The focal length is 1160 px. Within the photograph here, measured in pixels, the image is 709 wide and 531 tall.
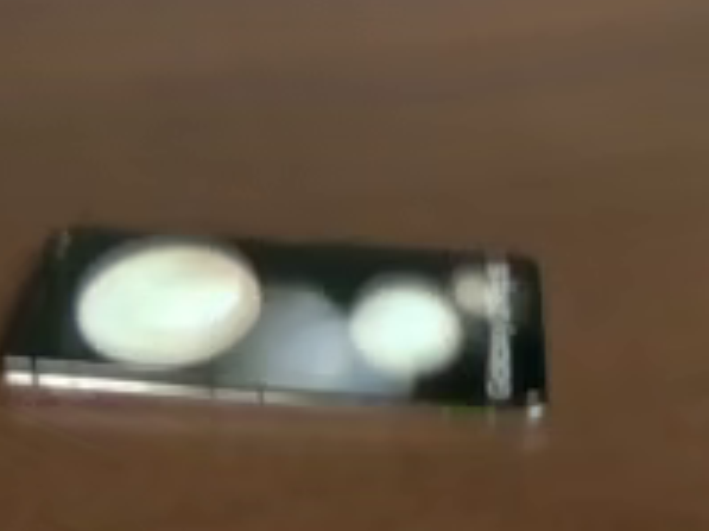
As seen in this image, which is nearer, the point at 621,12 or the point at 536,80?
the point at 536,80

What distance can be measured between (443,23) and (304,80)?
0.270 feet

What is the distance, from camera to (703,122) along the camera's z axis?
467 millimetres

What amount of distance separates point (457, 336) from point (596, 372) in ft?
0.144

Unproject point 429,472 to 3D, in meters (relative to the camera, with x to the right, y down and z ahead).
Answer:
(0.021, 0.056, 0.329)

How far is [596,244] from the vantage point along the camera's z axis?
0.406m

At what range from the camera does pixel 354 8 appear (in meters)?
0.546

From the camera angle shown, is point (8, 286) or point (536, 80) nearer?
point (8, 286)

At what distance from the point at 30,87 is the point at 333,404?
0.742ft

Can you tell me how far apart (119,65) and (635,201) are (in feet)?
0.751

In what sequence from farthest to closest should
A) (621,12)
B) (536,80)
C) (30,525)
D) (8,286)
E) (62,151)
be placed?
(621,12) → (536,80) → (62,151) → (8,286) → (30,525)

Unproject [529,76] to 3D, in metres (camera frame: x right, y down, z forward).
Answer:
(0.076, -0.083, 0.495)

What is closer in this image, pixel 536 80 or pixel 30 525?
pixel 30 525

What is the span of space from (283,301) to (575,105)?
0.570ft

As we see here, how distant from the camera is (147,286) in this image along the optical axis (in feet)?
1.241

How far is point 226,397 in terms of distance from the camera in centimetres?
34.5

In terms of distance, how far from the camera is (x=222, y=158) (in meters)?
0.449

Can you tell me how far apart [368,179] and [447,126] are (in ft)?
0.161

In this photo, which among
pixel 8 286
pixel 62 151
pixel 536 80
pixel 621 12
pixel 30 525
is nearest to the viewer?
pixel 30 525

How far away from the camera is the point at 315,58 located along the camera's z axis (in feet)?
1.671

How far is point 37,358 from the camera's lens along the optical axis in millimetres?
355

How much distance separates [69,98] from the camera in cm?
48.2

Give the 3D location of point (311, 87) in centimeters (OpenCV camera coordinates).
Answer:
(-1.7, -7.6, 49.0)
